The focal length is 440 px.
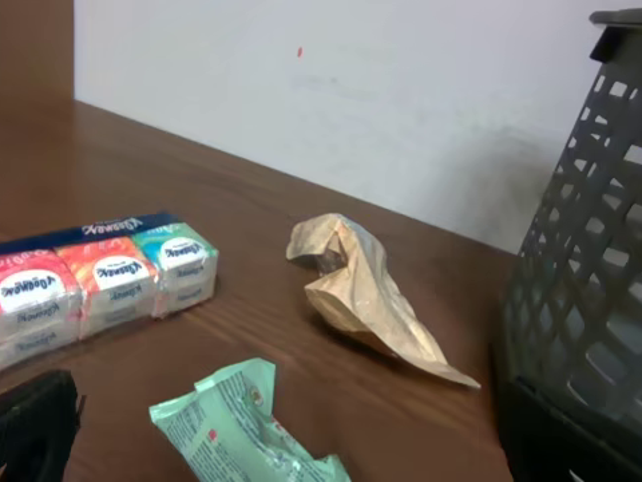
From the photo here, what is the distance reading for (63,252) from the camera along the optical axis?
0.925 feet

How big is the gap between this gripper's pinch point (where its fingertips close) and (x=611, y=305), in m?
0.21

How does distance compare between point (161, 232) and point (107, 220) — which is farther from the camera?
point (107, 220)

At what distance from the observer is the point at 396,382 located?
13.79 inches

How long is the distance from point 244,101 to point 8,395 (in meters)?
0.59

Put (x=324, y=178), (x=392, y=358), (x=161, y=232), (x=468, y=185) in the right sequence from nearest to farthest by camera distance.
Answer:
(x=161, y=232) < (x=392, y=358) < (x=468, y=185) < (x=324, y=178)

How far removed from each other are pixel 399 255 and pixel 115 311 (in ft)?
1.10

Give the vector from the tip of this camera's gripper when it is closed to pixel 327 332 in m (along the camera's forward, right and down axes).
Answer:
(0.281, 0.013, 0.045)

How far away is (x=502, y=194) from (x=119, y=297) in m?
0.49

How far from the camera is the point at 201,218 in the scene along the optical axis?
47.6 cm

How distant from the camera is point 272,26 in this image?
56.1cm

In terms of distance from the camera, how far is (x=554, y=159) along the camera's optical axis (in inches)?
21.80

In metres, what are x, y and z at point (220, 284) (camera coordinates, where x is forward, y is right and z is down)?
(0.391, -0.092, 0.040)

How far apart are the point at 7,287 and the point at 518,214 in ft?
1.88

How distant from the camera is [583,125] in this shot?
34.0 centimetres

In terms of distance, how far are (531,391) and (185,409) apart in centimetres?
21.5

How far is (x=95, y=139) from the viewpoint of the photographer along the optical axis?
1.895ft

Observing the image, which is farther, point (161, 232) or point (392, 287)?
point (392, 287)

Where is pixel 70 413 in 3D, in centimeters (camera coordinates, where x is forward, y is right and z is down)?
(8.9, -5.4, 3.7)

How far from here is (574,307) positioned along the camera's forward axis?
0.27 metres

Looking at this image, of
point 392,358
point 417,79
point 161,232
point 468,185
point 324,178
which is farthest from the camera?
point 324,178

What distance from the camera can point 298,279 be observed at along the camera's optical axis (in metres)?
0.43

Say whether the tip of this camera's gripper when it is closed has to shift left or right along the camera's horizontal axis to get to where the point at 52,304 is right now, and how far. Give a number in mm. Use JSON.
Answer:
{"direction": "left", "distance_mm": 156}

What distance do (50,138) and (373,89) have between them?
43.0cm

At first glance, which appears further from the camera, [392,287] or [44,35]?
[44,35]

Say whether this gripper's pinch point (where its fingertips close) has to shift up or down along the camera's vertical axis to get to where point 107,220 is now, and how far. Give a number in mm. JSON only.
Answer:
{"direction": "up", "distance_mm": 55}

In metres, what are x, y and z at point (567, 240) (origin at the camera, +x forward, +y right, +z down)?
(0.310, 0.169, 0.000)
